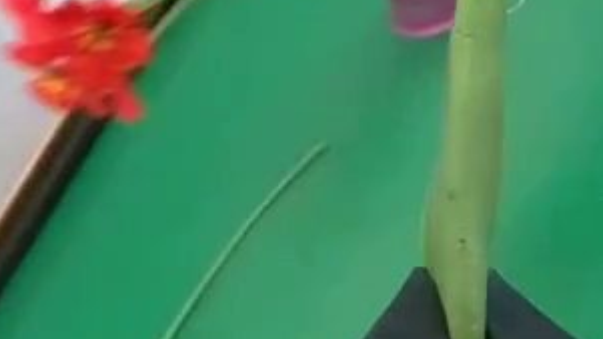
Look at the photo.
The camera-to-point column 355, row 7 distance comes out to 47.5 cm.
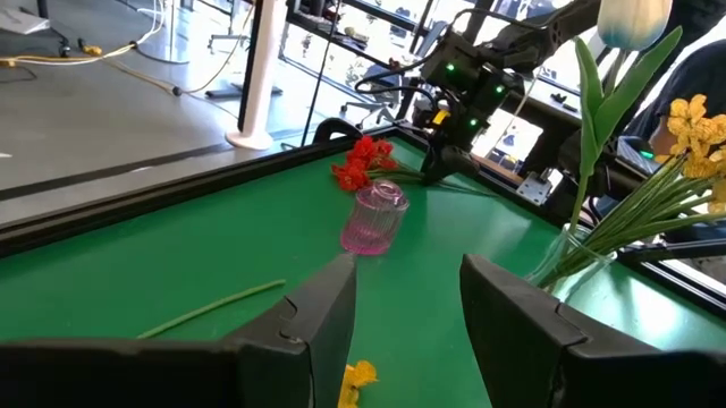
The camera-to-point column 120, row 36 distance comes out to 300.5 cm.
